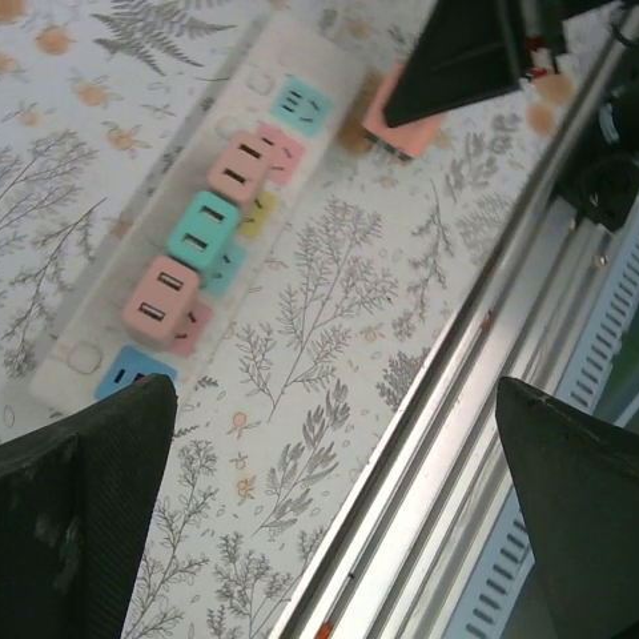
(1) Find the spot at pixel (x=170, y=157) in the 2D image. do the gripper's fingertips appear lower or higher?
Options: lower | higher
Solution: lower
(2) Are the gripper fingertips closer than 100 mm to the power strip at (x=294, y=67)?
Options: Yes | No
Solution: No
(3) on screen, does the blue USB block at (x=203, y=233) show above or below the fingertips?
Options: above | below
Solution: above
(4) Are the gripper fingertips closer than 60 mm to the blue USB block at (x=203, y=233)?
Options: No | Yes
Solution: No
